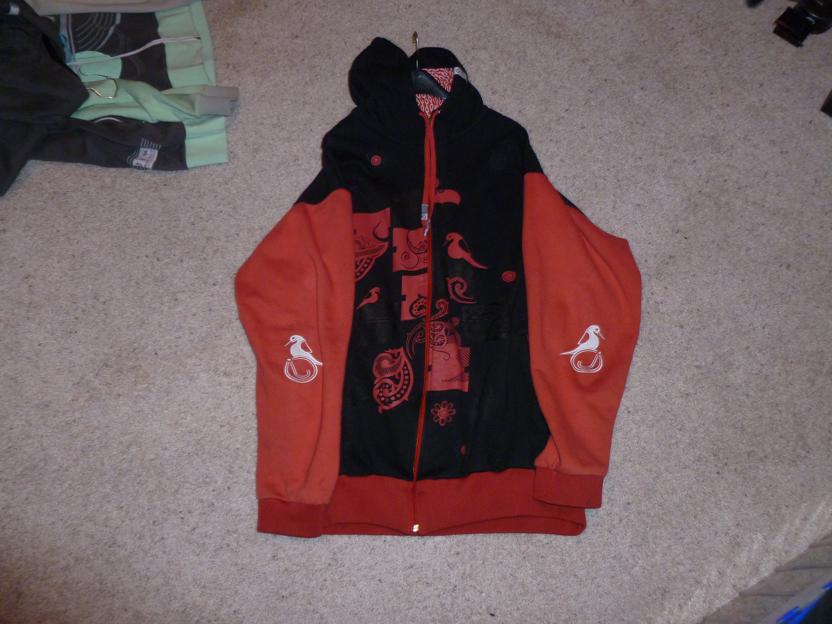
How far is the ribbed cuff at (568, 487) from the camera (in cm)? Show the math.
Edges: (534, 483), (602, 492)
True span ~ 10.9 cm
Span in pixels = sqrt((602 - 534)**2 + (492 - 483)**2) = 69 px
Focal length ~ 670 px
Depth = focal length * true span / span in pixels = 670 * 10.9 / 69 = 105.8 cm
